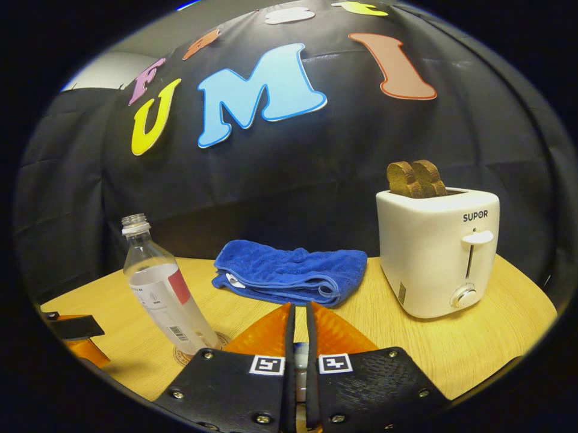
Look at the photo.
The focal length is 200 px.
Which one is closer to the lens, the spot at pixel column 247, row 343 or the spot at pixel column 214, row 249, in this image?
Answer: spot at pixel column 247, row 343
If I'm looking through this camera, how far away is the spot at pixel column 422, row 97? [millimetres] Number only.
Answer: 278
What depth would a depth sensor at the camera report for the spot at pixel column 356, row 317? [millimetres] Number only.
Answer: 215
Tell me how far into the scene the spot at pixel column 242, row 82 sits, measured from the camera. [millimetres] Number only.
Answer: 388
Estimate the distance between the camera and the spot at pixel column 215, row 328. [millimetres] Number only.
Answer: 225
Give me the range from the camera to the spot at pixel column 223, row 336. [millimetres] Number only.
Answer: 204
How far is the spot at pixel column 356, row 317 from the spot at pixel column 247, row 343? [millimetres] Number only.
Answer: 192
